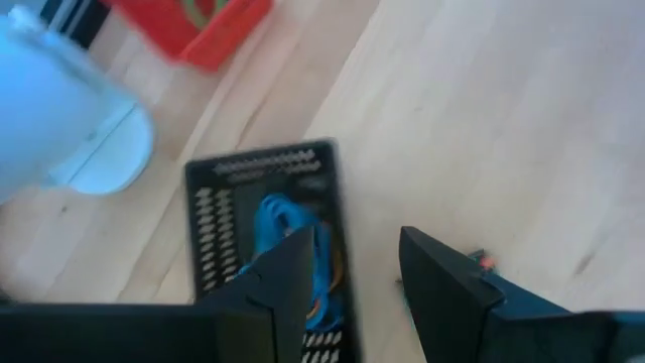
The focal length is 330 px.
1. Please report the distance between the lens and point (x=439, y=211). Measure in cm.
25.9 centimetres.
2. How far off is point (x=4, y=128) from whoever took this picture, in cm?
16.4 centimetres.
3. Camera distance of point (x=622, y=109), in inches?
9.7 inches.
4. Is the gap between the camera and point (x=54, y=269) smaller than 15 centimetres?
No.
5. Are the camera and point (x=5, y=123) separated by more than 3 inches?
Yes.
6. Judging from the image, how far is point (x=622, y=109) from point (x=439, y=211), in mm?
157 millimetres.
